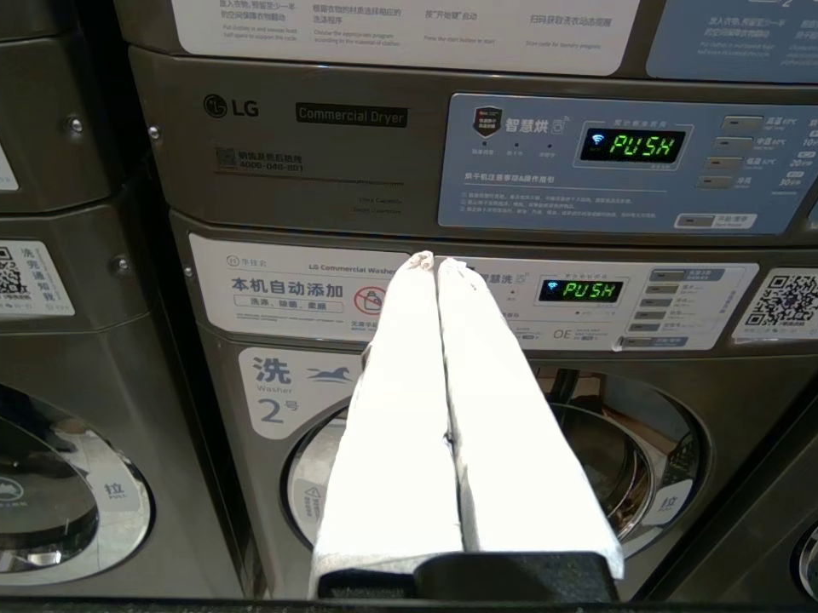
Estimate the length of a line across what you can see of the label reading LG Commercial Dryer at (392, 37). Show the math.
Physical size ≈ 28.5 cm
Endpoints: (179, 37), (628, 37)
Size in the image = 628 - 179 = 449 px
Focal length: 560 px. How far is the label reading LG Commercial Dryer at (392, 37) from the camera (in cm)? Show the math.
Distance = focal length × physical size / size in the image = 560 × 28.5 / 449 = 35.5 cm
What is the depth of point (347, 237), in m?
0.46
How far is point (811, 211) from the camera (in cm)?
43.7
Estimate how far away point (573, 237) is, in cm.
44.6
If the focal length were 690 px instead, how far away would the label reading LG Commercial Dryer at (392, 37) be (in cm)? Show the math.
Distance = focal length × physical size / size in the image = 690 × 28.5 / 449 = 43.8 cm
